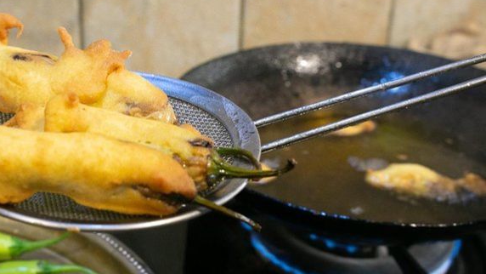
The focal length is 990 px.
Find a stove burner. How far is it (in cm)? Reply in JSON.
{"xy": [348, 265], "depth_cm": 56.2}
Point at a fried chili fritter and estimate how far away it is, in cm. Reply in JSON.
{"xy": [50, 73], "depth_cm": 42.4}
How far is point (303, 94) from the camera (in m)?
0.671
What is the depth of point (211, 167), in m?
0.382
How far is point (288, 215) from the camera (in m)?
0.484
